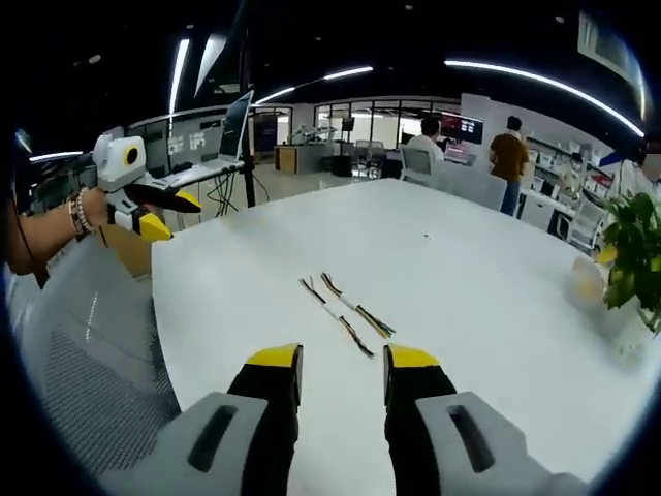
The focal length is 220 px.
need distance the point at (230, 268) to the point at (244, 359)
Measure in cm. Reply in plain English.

That's roughly 20.9 cm.

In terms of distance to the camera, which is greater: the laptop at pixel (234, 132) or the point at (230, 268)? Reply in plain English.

The laptop at pixel (234, 132), I'd say.

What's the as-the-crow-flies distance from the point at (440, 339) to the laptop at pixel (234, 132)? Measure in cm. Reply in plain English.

Best guess: 81.4 cm.

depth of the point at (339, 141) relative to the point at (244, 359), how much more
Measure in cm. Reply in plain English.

456.5 cm.

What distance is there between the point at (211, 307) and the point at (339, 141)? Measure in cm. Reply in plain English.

Somewhere around 525.4 cm.

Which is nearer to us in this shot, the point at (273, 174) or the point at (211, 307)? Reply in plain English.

The point at (211, 307), by the look of it.

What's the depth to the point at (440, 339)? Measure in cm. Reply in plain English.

It's about 25.0 cm away.

